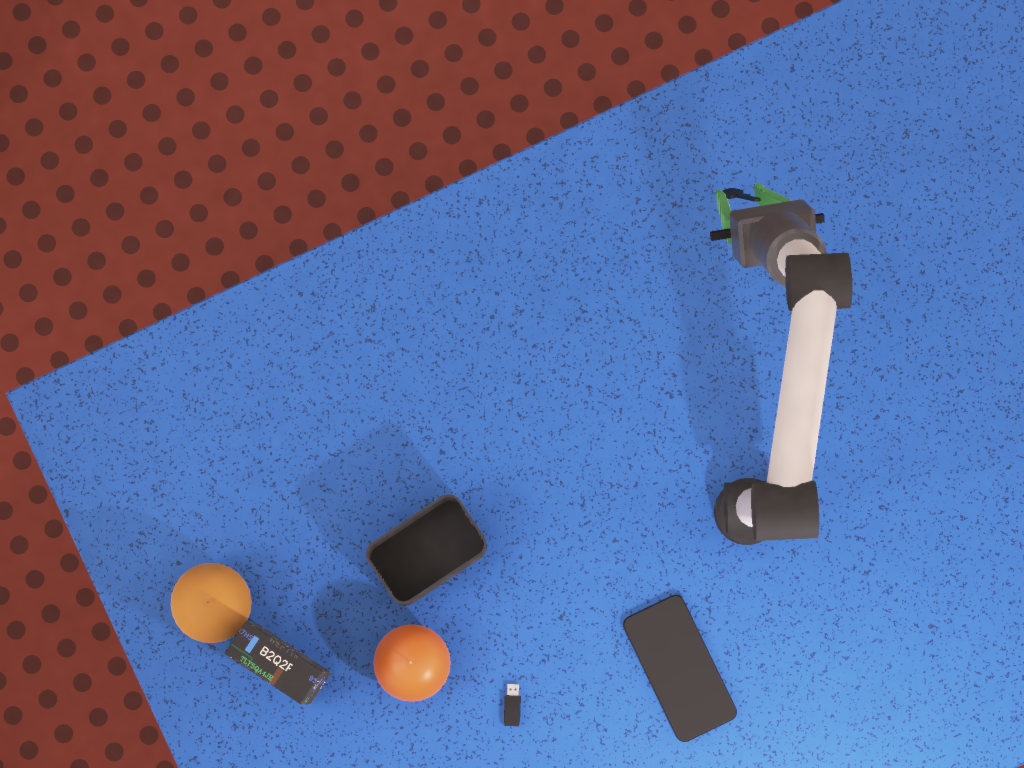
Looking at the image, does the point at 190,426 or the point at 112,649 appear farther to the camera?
the point at 112,649

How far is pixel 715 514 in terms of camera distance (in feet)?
10.187

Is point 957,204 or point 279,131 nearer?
point 957,204

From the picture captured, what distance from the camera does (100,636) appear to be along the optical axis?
4.050 m

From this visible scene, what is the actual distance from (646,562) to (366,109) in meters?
1.200

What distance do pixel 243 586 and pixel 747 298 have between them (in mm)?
608

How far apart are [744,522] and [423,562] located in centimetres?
35.4

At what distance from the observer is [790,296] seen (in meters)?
2.766

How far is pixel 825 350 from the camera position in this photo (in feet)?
9.007

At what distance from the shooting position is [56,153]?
411.9 cm

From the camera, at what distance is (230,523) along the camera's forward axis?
312.7cm

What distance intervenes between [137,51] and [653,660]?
1.434 m

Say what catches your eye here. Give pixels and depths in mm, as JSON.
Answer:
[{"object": "phone", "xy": [680, 668], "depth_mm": 3104}, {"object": "USB stick", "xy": [512, 706], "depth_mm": 3100}]

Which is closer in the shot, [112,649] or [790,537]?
[790,537]

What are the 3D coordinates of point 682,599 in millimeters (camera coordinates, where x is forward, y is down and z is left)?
(3112, 224, -177)

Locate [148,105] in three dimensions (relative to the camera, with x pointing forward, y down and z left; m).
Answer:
(4.127, -0.384, 0.501)

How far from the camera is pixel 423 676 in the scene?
304.2 centimetres

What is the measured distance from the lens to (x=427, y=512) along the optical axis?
311.6 cm
